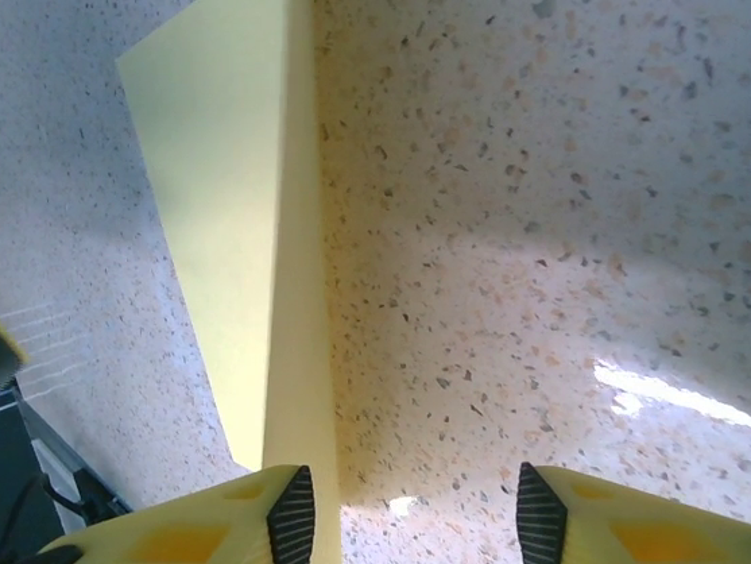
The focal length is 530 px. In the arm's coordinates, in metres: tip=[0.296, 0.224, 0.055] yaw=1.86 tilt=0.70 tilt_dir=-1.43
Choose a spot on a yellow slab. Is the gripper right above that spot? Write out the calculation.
Yellow slab: pixel (219, 82)
Spot straight below the gripper: (543, 381)
Offset right in the picture ≈ -0.122 m
Offset up in the picture ≈ 0.070 m
Picture right, in the arm's axes = (cos(yaw), sin(yaw)) = (cos(1.86), sin(1.86)) = (-0.285, 0.958)
Picture up, in the arm's axes = (-sin(yaw), cos(yaw)) = (-0.958, -0.285)
Move = offset right × picture right + offset up × picture up = -0.122 × (-0.285, 0.958) + 0.070 × (-0.958, -0.285) = (-0.032, -0.137) m
Goal = tip + move = (0.296, 0.224) + (-0.032, -0.137) = (0.264, 0.087) m
Distance to move = √((-0.032)² + (-0.137)²) = 0.141 m
Lined up (within 0.02 m)? 0.141 ≥ 0.02, so no
